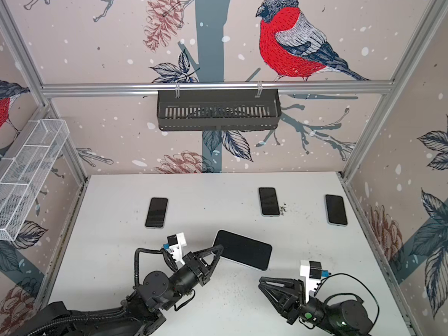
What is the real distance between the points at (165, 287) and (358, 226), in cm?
85.2
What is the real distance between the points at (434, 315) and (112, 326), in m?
0.900
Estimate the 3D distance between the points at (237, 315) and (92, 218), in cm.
66.4
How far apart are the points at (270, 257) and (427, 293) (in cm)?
53.8
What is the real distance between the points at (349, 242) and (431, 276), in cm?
26.5
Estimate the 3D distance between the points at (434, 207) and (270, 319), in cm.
57.1
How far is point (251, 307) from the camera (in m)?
0.867
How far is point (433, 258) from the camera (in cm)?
79.9
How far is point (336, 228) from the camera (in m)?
1.075
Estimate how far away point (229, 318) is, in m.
0.848
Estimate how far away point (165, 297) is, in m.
0.601
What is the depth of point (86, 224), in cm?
108.0
